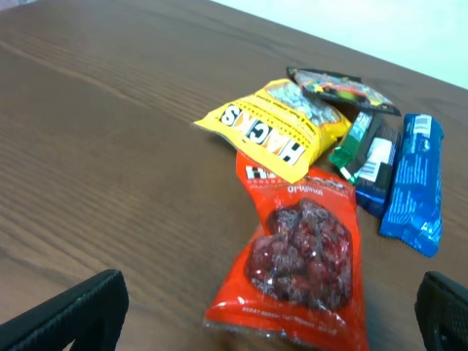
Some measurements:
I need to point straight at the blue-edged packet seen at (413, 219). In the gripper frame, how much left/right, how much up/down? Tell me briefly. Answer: It's 12.6cm to the right and 8.2cm down.
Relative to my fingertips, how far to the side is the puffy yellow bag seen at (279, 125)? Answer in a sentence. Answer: Laterally, the puffy yellow bag lies away from the gripper tips by 0.9cm to the right.
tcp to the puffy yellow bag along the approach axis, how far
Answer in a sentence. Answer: Ignoring sideways offset, the puffy yellow bag is ahead of the fingertips along the tool axis by 20.9cm.
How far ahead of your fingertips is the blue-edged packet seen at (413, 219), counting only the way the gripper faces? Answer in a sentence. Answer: In the gripper's forward direction, the gap from the tips to the blue-edged packet seen at (413, 219) measures 15.9cm.
